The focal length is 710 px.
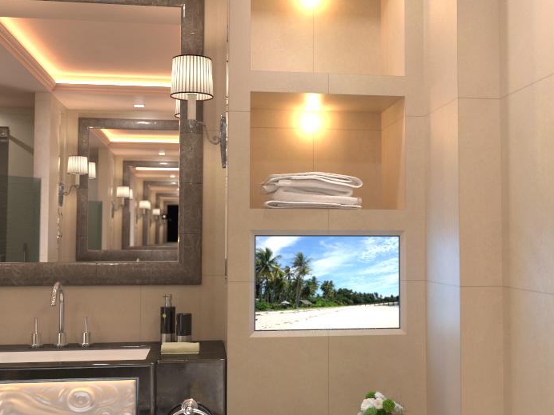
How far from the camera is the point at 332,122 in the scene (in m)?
3.10

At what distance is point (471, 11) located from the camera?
2.40m

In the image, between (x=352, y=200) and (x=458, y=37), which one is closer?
(x=458, y=37)

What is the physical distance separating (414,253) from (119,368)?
1167mm

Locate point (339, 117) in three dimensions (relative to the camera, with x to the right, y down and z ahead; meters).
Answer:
(0.28, -0.39, 3.10)

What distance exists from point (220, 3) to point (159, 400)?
1.72m

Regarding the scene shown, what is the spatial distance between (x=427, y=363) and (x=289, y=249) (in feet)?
2.24

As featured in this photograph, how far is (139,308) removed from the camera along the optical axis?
10.1 feet

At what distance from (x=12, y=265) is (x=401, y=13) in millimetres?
1903

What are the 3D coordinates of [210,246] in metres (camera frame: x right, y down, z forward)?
(-0.29, 0.17, 3.14)

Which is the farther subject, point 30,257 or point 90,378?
point 30,257

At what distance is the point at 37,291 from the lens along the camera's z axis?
120 inches

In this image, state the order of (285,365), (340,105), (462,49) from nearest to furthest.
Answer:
(462,49) < (285,365) < (340,105)

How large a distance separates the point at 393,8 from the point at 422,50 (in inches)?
11.2

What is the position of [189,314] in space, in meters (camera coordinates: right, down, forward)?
(-0.36, 0.44, 2.91)

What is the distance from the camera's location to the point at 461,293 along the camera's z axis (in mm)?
2352

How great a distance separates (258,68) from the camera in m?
3.07

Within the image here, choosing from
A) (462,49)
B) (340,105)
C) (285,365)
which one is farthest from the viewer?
(340,105)

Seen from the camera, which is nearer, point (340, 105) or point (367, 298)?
point (367, 298)

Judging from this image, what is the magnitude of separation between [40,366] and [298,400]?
93 cm

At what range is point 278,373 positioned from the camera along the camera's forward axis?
2.65 metres

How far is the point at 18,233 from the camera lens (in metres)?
3.04

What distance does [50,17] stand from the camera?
3.09m
